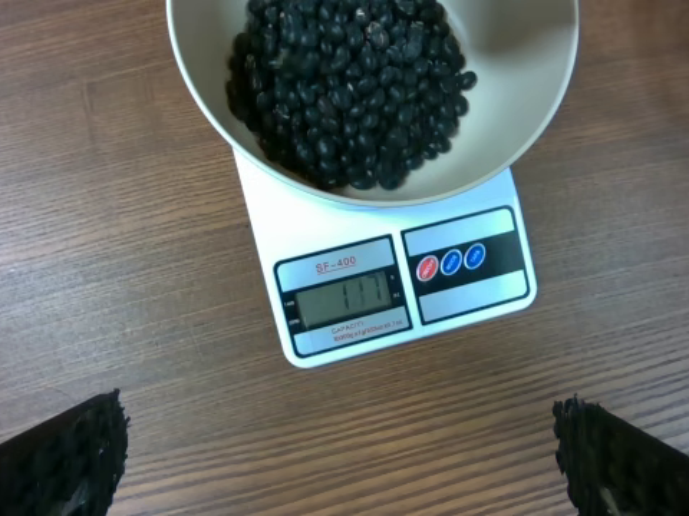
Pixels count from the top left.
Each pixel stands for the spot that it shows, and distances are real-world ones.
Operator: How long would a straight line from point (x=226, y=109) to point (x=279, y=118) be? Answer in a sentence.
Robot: I get 2.6 cm.
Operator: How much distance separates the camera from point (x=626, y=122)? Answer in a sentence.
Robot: The camera is 30.2 cm from point (x=626, y=122).
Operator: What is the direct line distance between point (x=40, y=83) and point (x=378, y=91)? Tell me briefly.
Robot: Just about 20.2 cm.
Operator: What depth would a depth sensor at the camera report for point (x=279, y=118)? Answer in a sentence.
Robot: I'd estimate 22.6 cm.
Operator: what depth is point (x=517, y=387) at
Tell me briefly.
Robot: Somewhere near 28.3 cm.
